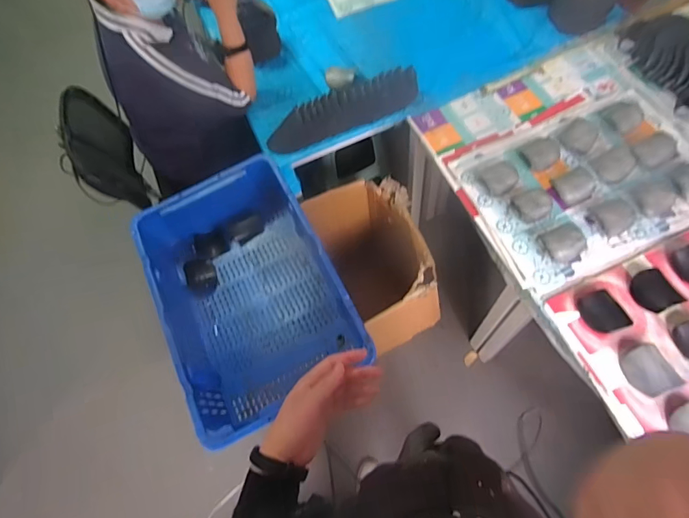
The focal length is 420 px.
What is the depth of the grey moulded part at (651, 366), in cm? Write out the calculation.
Edges: (628, 347), (666, 392)
Real size: about 11.7 cm
Size in the image = sqrt((666 - 628)^2 + (392 - 347)^2) = 59 px
Depth = focal length * real size / size in the image = 420 * 11.7 / 59 = 83.3 cm
